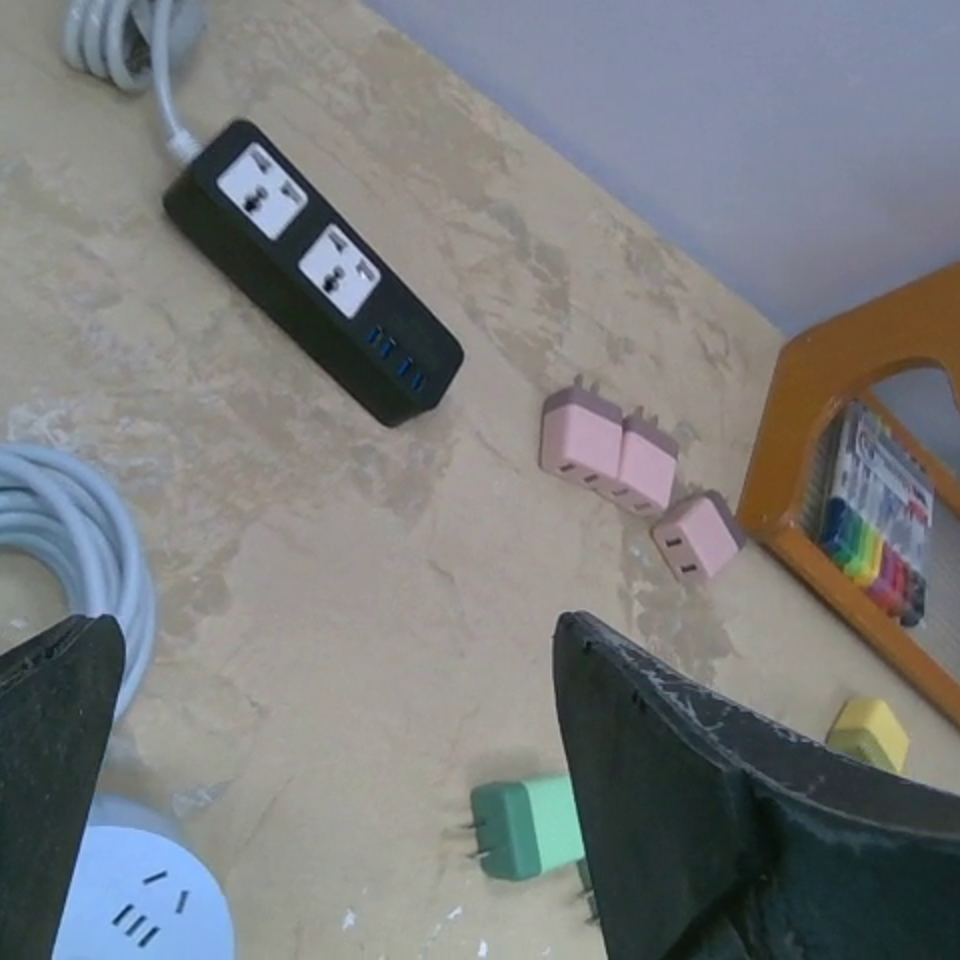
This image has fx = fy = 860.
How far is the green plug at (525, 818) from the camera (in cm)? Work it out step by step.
Physical span ≈ 4.2 cm
Edges: (519, 780), (535, 877)
Span in the image = √((535 − 519)² + (877 − 780)²) = 98 px
Depth = focal length × physical span ÷ span in the image = 860 × 4.2 ÷ 98 = 36.9 cm
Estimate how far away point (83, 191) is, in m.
0.388
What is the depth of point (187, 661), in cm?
35.5
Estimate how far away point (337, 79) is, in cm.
48.6
